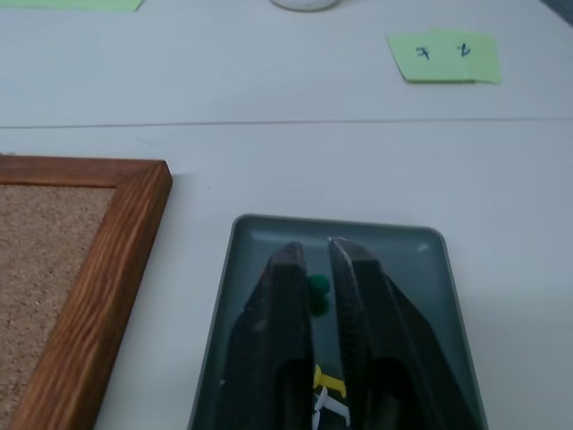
**Find the depth of the surface at (72,125).**
Around 21.7cm.

**Find the depth of the dark grey tray located at (420,259).**
Around 15.4cm.

**Find the depth of the surface at (339,218).**
Around 17.7cm.

**Find the depth of the surface at (239,237).**
Around 15.8cm.

